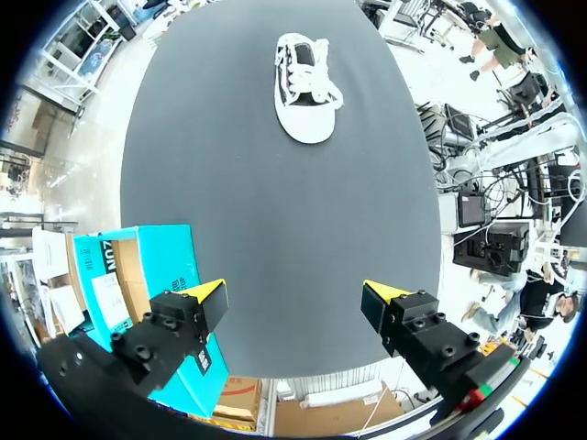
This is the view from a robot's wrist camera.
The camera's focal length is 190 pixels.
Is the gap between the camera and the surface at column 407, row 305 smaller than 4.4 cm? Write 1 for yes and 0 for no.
0
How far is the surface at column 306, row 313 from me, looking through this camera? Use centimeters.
31.9
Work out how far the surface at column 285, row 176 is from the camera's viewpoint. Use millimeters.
320
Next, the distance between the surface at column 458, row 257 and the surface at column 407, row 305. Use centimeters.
157.0
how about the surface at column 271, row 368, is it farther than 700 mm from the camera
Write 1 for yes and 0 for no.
0
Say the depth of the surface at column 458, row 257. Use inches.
41.7
